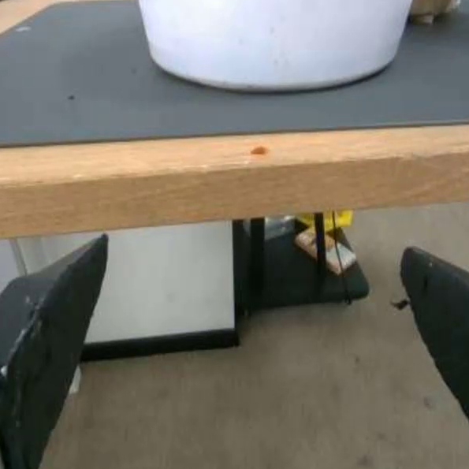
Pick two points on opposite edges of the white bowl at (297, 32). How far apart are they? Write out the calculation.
Real span: about 16.9 cm
Edge pixels: (146, 32), (402, 32)
Span in pixels = 402 - 146 = 256 px
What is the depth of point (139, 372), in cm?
109.5
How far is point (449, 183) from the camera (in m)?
0.193
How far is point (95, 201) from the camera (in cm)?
18.5
